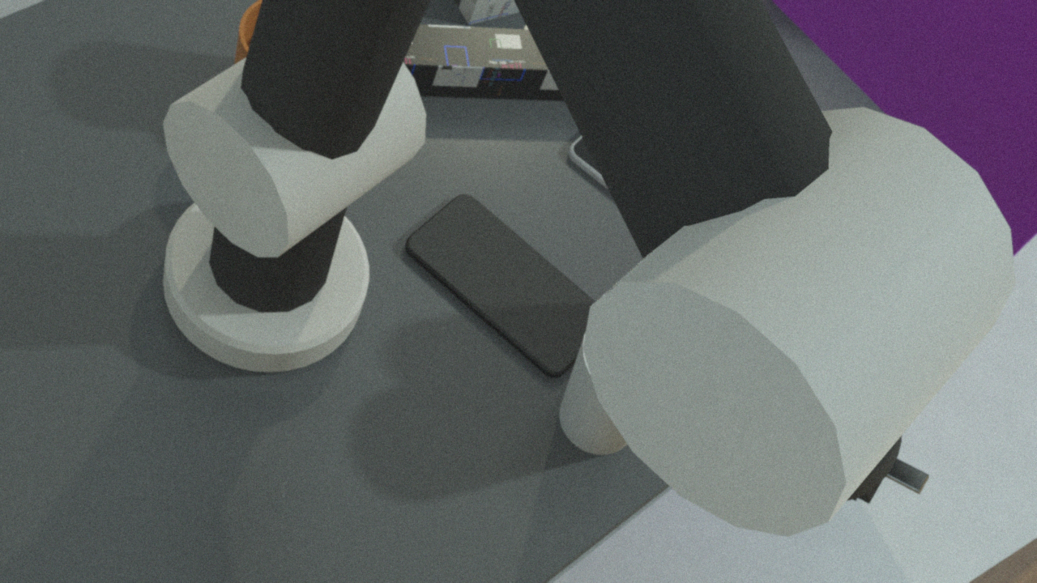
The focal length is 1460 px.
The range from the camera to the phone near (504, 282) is 109.4 centimeters.
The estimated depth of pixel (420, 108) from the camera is 89.2 centimeters.
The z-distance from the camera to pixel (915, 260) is 48.9 centimeters.
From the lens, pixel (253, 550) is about 95.0 centimeters away.
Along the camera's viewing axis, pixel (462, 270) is 109.1 centimeters out.
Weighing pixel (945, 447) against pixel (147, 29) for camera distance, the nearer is pixel (147, 29).
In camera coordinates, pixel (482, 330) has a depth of 107.8 centimeters.
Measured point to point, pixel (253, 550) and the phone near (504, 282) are 27.9 centimeters apart.
